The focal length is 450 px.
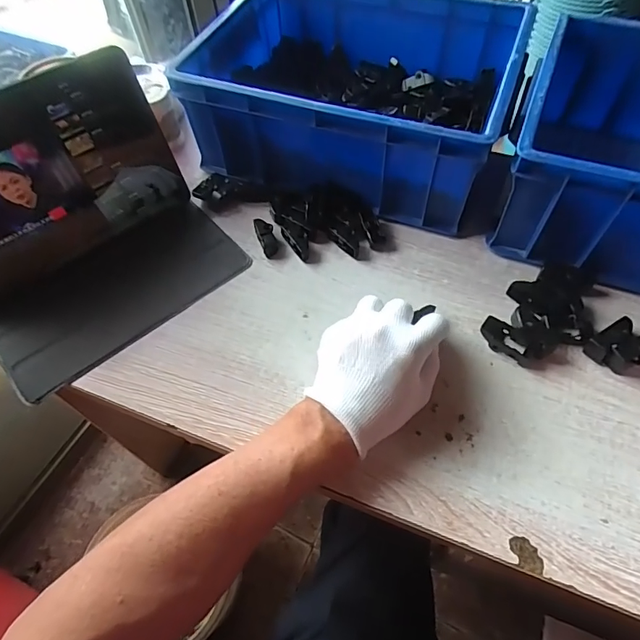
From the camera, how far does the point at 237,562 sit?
12.07 inches

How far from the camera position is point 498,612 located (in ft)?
3.06

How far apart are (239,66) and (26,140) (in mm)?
273

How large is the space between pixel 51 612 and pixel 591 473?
0.39 metres

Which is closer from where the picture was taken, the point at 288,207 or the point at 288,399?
the point at 288,399

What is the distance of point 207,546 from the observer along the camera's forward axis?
0.29 meters

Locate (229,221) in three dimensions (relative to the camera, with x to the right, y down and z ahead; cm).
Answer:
(-10.5, -11.5, 52.2)

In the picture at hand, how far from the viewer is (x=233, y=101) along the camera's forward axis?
0.45 meters

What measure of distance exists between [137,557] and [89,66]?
41.0cm

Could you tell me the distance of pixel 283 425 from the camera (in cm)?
34.8

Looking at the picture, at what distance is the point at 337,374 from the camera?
0.36m

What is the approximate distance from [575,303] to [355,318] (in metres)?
0.22

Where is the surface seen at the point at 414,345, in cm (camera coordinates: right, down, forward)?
(7.3, 2.0, 34.3)

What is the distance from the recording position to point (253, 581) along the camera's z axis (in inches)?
39.50

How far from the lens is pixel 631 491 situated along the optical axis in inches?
13.72

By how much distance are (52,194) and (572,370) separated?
52.5 cm

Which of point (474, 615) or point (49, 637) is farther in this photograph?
point (474, 615)

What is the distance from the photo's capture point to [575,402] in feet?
1.27

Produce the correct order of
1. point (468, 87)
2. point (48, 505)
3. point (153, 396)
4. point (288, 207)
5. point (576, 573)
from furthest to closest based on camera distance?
point (48, 505)
point (468, 87)
point (288, 207)
point (153, 396)
point (576, 573)

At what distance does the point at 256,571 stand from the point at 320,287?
822mm

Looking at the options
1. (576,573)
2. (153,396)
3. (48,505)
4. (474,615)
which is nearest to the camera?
(576,573)

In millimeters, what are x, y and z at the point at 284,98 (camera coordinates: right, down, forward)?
(-34, -212, 429)

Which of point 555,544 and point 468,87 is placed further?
point 468,87
